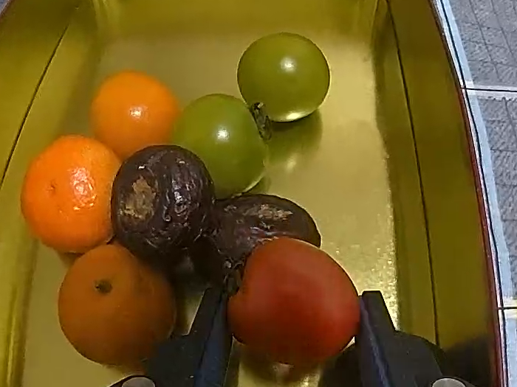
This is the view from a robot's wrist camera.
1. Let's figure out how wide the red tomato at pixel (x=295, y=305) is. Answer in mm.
Best guess: 30 millimeters.
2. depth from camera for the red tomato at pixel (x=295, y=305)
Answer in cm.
Depth: 9.8 centimeters.
